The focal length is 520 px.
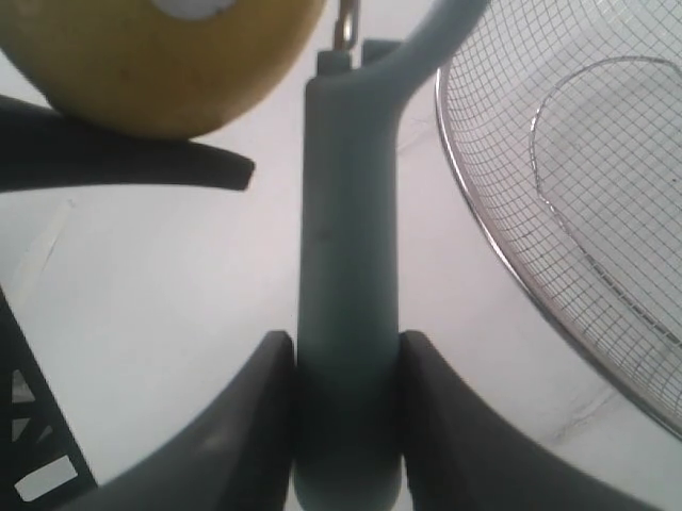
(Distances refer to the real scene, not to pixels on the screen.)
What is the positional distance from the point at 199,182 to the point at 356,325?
4.4cm

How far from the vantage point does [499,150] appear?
0.30 meters

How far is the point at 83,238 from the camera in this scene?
379 mm

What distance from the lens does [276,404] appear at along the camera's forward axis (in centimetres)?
9.2

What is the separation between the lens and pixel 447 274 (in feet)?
0.96

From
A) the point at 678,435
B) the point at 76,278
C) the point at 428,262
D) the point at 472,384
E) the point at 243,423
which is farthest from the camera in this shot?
the point at 76,278

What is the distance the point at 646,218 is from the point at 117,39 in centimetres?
27.4

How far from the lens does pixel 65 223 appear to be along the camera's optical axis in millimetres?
388

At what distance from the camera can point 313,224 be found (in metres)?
0.10

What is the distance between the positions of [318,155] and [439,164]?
21.6 centimetres

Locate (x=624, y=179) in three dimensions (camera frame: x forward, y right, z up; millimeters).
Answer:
(282, 152, 28)

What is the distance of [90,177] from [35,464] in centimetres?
43.0

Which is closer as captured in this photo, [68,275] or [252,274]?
[252,274]

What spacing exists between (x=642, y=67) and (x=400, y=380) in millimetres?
275

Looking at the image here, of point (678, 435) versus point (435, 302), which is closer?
point (678, 435)

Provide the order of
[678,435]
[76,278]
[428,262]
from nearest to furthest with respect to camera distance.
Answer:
[678,435]
[428,262]
[76,278]

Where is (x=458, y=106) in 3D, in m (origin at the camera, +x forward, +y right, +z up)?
(0.312, 0.070, 0.074)

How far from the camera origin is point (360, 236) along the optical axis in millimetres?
103

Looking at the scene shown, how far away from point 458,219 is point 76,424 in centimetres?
27.4

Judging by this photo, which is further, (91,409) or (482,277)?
(91,409)

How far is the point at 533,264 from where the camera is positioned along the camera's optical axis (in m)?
0.28

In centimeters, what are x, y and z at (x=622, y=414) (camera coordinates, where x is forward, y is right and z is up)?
(25.5, 13.6, -8.8)

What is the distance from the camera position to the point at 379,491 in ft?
0.33
